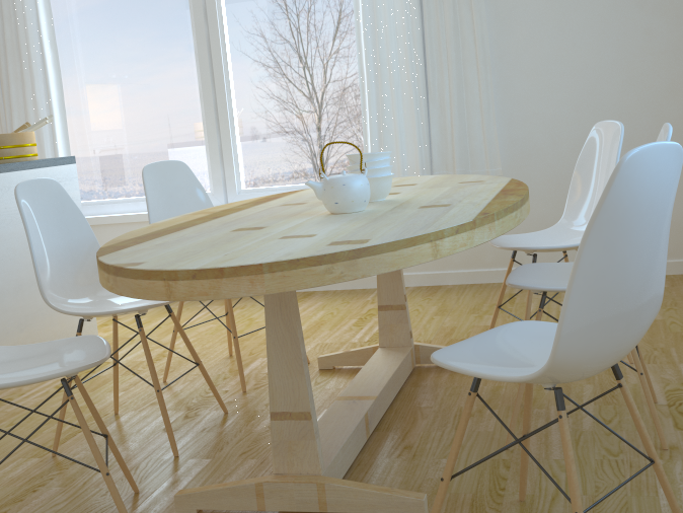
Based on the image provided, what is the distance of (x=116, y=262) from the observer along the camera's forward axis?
2.05 m

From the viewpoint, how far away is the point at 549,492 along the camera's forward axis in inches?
91.5

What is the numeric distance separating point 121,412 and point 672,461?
1962 millimetres

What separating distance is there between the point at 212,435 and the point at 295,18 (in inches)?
118

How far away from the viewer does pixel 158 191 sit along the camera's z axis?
3.75m

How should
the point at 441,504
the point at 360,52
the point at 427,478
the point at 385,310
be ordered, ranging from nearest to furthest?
the point at 441,504, the point at 427,478, the point at 385,310, the point at 360,52

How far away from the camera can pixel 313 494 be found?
2314mm

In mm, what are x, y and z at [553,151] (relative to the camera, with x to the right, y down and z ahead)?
(1169, -578, 4899)

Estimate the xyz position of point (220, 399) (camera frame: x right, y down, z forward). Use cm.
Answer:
(-43, 51, 322)

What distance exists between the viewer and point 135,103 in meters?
5.62

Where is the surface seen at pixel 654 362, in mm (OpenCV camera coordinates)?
(1159, 392, 3323)

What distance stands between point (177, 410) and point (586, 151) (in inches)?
73.7

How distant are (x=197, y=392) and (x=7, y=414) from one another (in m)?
0.73

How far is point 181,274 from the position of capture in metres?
1.85

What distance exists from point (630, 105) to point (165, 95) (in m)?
2.77

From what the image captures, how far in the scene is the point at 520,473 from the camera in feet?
7.39

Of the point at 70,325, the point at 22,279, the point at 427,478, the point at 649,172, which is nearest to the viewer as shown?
the point at 649,172

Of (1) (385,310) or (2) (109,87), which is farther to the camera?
(2) (109,87)

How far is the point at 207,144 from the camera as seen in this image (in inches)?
217

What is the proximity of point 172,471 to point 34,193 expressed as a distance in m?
1.05

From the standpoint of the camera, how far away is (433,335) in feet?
13.3

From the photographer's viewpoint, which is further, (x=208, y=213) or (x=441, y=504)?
(x=208, y=213)

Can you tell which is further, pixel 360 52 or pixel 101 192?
pixel 101 192
